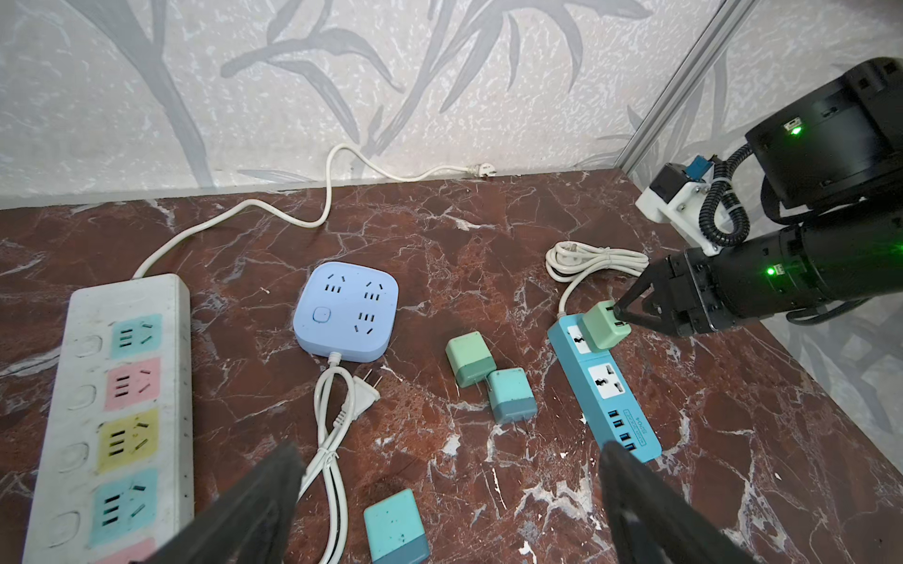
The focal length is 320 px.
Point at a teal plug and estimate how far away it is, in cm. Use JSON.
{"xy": [396, 535], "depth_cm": 24.2}
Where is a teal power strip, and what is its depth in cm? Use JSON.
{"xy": [616, 419], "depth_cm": 33.4}
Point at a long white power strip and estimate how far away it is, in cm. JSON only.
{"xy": [114, 492], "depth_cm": 21.9}
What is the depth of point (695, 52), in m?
0.572
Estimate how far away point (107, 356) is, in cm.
26.3
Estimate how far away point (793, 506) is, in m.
0.355
